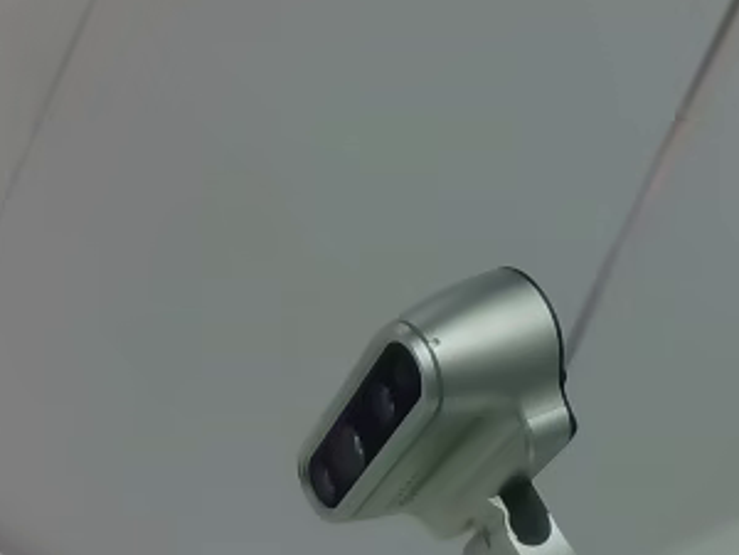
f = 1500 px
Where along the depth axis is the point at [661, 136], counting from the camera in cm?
around 85.7 cm
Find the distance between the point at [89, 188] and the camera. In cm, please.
around 97.7 cm
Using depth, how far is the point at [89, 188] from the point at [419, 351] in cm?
around 58.8 cm
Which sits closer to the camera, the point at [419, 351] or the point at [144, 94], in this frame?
the point at [419, 351]
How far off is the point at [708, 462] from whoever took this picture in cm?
around 81.1 cm
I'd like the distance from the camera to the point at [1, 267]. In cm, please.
around 98.9 cm
